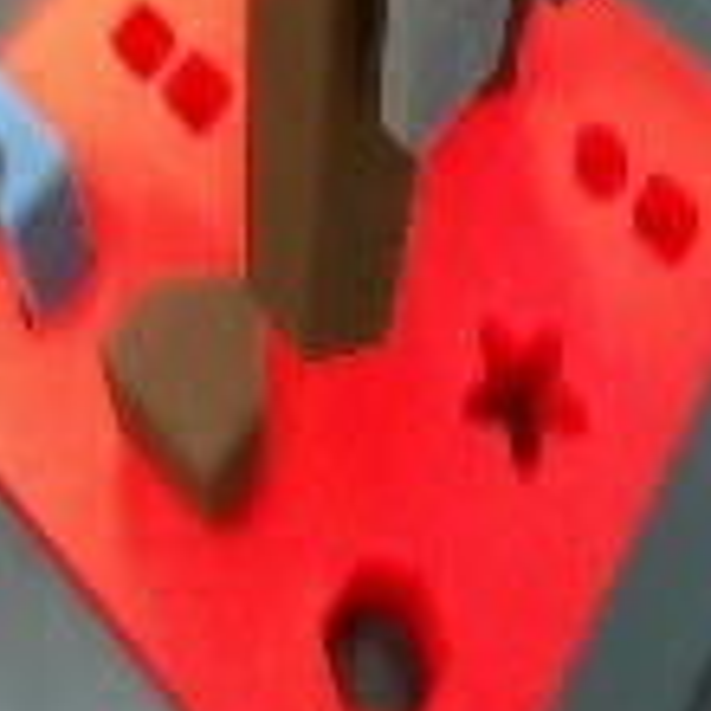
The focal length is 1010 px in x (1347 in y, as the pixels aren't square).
(1) Which one is farther, camera-wise: point (184, 617) or point (591, 184)? Tell me briefly.
Solution: Point (591, 184), I'd say.
(2) Camera distance of point (429, 668)? Tell me briefly.
Solution: Depth: 31.0 cm.
(3) Estimate the real-world distance between point (462, 177) and point (429, 668). Tell me briefly.
Solution: Just about 11.5 cm.
(4) point (597, 3) vs point (384, 436), which is further away
Tell me briefly.
Solution: Probably point (597, 3).
(5) How far from point (384, 436) is point (643, 145)? Tell me briefly.
Solution: Around 11.8 cm.
(6) how far away is point (643, 145) from the camera in this shot
Tell me briefly.
Solution: Estimated at 34.0 cm.
(7) How far away from the viewer does point (462, 177) sit? Tell me briefly.
Solution: 33.1 cm, roughly.
